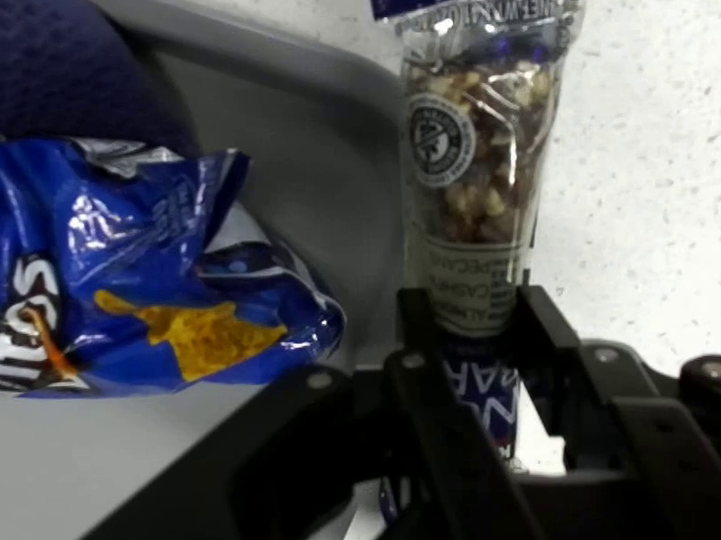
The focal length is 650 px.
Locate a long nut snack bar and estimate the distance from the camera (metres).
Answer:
(474, 161), 0.139 metres

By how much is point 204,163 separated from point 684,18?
145 millimetres

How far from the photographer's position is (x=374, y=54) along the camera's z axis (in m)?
0.201

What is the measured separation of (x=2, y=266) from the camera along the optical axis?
18.3cm

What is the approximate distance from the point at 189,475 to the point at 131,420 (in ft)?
0.660

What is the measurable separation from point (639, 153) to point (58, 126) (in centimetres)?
17.7

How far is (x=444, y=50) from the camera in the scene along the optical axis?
0.132m

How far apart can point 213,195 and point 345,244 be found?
78 millimetres

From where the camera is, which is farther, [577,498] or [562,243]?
[562,243]

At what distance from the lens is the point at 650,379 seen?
11.9 cm

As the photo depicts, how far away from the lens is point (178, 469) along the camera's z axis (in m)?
0.096

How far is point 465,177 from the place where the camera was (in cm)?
14.2

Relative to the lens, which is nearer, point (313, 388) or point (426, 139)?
point (313, 388)

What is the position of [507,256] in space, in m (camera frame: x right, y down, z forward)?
(0.034, -0.003, 0.152)

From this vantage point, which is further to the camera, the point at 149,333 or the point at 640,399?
the point at 149,333

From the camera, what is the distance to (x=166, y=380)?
0.659ft

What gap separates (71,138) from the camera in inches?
7.11

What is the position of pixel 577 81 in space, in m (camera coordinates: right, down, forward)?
(0.067, -0.058, 0.201)
